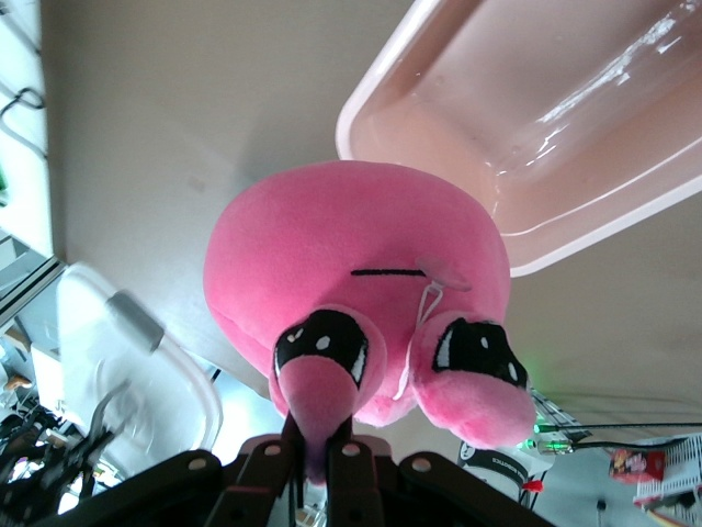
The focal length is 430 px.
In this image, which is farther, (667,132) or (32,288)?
(32,288)

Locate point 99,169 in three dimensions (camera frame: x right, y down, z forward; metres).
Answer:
(-0.483, -0.181, 0.799)

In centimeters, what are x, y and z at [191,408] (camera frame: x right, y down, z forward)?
(-16.5, 14.6, 42.8)

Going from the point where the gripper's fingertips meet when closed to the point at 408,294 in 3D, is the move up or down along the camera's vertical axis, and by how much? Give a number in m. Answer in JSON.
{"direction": "up", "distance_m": 0.048}

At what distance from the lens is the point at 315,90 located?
1.703 feet

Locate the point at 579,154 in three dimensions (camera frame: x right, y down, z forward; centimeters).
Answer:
(23.8, -11.7, 44.3)

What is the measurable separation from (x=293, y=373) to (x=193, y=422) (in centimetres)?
35.3

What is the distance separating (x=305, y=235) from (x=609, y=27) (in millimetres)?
368

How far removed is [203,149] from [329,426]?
625mm

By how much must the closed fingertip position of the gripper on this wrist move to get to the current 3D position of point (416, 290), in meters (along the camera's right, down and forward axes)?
(0.036, -0.050, 0.008)

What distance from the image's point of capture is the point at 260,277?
180 mm

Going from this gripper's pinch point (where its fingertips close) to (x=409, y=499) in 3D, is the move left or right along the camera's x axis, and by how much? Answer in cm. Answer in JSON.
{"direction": "right", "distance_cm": 2.5}

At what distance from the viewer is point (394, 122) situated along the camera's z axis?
1.492ft

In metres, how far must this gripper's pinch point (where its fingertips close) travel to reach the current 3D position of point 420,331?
0.050

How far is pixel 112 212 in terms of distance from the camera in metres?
0.889

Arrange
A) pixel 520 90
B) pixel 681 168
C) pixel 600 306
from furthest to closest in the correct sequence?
pixel 600 306 > pixel 520 90 > pixel 681 168

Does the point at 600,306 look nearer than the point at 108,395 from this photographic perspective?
No

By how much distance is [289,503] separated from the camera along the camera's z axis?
0.364 feet

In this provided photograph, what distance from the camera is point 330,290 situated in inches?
6.74

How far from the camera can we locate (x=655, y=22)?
35.6 centimetres

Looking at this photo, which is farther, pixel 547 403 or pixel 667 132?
pixel 547 403

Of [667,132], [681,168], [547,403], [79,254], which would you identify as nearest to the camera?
[681,168]

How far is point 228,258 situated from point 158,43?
508mm

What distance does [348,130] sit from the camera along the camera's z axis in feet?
1.246

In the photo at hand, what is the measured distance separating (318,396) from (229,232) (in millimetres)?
94

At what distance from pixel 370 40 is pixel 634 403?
70.5 cm

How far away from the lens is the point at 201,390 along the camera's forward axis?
1.360 feet
